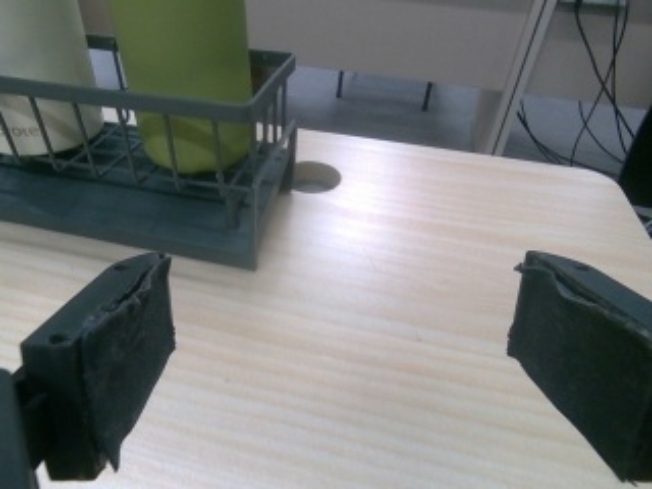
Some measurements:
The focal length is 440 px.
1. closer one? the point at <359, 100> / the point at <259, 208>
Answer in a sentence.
That's the point at <259, 208>.
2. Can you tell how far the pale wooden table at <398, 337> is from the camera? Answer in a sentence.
The pale wooden table at <398, 337> sits about 23.9 centimeters away.
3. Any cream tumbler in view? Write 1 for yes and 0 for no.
1
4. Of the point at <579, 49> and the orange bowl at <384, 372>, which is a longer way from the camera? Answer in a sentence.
I can't find the orange bowl in this picture.
